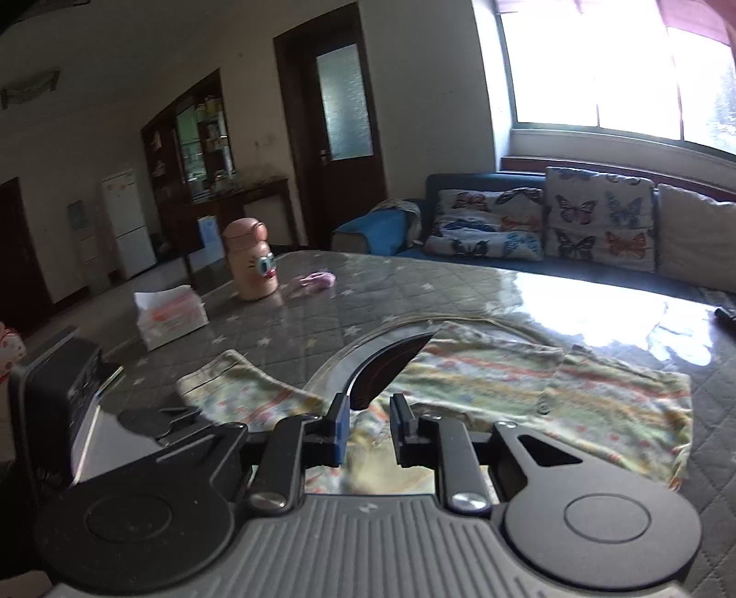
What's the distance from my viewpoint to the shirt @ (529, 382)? The distance between the lens and the shirt @ (529, 382) is 33.2 cm.
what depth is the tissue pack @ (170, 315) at Measured from the camera, the tissue pack @ (170, 315) is 51.5 cm away.
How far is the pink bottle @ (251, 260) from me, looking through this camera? The camera sees the pink bottle @ (251, 260) at a depth of 59.9 cm.
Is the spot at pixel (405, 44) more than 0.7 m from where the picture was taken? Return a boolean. true
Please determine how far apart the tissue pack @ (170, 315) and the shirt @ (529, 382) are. The actual distance between the tissue pack @ (170, 315) and the shirt @ (529, 382) is close to 54.5 cm.
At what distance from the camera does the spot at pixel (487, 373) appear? Looking through the camera, the spot at pixel (487, 373) is about 35.8 cm away.
